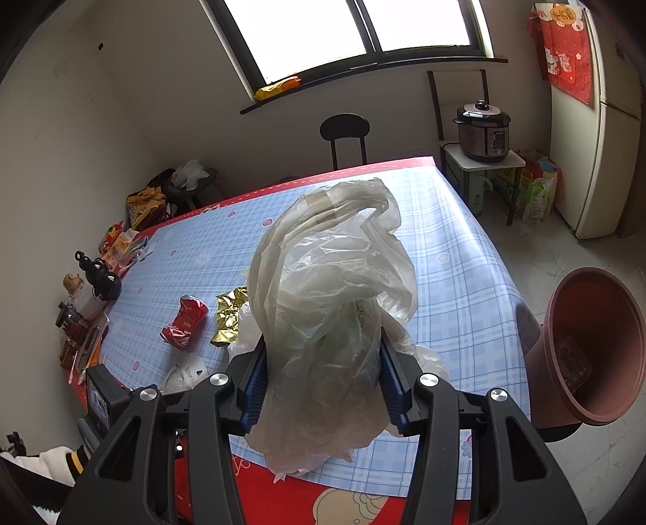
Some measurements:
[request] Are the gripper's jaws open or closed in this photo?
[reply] Open, around a bag
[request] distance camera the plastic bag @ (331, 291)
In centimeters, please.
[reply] ~8.7 centimetres.
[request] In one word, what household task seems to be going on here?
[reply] Cleaning
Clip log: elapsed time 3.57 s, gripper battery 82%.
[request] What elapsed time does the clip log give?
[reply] The elapsed time is 3.57 s.
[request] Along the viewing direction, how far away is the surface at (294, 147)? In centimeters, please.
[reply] ~132.0 centimetres.
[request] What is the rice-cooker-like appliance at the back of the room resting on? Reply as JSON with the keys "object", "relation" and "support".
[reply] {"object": "cooker", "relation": "on", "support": "stool"}
